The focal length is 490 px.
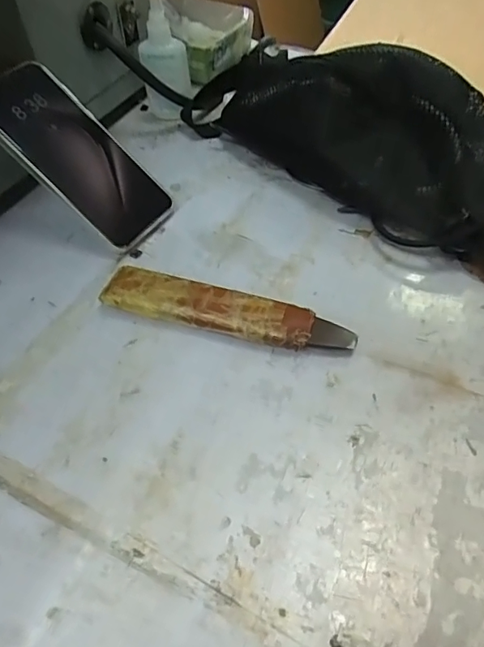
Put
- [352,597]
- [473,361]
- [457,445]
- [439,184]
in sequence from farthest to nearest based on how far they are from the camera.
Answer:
[439,184], [473,361], [457,445], [352,597]

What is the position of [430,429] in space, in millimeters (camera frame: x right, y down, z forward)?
(119, 67, 307)

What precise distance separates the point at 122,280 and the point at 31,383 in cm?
9.8

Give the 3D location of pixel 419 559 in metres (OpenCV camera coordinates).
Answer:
(0.096, 0.127, 0.261)

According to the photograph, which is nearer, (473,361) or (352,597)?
(352,597)

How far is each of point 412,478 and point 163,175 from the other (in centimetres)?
35.3

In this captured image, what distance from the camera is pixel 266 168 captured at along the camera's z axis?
1.601 feet

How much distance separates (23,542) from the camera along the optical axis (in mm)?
280

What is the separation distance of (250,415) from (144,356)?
8.9cm

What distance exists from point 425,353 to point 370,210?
0.445 ft

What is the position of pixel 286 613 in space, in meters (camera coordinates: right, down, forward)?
(0.023, 0.148, 0.250)

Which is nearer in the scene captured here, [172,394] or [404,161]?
[172,394]

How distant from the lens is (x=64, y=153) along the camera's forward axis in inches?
16.26

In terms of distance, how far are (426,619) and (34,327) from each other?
1.044 feet

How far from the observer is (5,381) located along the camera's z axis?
0.348 metres

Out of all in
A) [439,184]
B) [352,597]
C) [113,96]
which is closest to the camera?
[352,597]

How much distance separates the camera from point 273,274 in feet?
1.302

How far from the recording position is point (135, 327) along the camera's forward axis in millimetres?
370

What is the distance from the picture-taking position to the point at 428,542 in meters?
0.266

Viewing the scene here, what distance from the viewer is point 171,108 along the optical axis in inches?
21.07

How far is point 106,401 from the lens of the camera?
334 mm

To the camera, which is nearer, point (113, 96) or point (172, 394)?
point (172, 394)

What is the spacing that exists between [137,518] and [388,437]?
0.521 feet
